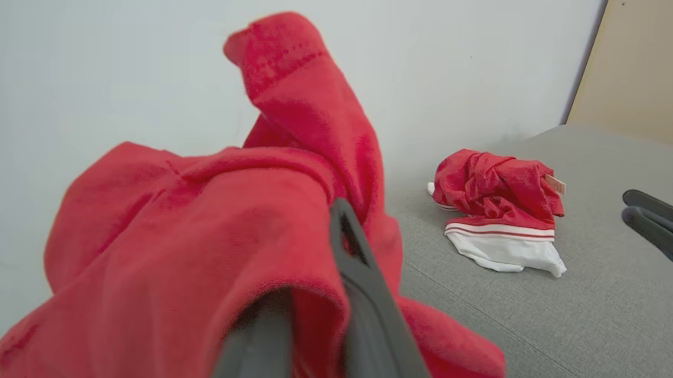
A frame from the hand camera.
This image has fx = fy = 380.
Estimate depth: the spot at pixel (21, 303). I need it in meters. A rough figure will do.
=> 0.43 meters
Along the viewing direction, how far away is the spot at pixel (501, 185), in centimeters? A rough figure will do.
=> 53 centimeters
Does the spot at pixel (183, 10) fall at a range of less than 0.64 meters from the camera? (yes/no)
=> Yes
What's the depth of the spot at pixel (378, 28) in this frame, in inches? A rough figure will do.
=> 26 inches
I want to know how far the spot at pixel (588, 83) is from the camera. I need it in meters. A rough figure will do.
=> 1.39 meters
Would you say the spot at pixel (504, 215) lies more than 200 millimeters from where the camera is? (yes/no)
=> Yes
